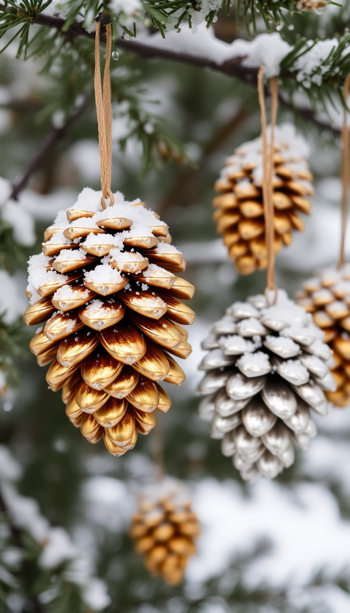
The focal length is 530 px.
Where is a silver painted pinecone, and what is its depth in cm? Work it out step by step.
Location: (264, 383)
Endpoints: (253, 480), (279, 289)
Size in pixels = √((279 − 253)² + (480 − 289)²) = 193 px
True size ≈ 6.7 cm
Depth = focal length × true size / size in pixels = 530 × 6.7 / 193 = 18.4 cm
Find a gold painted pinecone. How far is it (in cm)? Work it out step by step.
Location: (110, 317)
Endpoints: (97, 192), (117, 454)
Size in pixels = √((117 − 97)² + (454 − 192)²) = 263 px
True size ≈ 7.7 cm
Depth = focal length × true size / size in pixels = 530 × 7.7 / 263 = 15.5 cm
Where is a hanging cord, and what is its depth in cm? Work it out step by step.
Location: (268, 177)
Endpoints: (263, 65), (274, 302)
Size in pixels = √((274 − 263)² + (302 − 65)²) = 237 px
True size ≈ 8.7 cm
Depth = focal length × true size / size in pixels = 530 × 8.7 / 237 = 19.5 cm
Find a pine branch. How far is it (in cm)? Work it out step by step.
Location: (186, 59)
Endpoints: (0, 5), (338, 130)
Size in pixels = √((338 − 0)² + (130 − 5)²) = 360 px
True size ≈ 14.1 cm
Depth = focal length × true size / size in pixels = 530 × 14.1 / 360 = 20.8 cm
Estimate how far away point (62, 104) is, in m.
0.24
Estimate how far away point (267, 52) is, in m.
0.19
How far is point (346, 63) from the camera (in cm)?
18.0
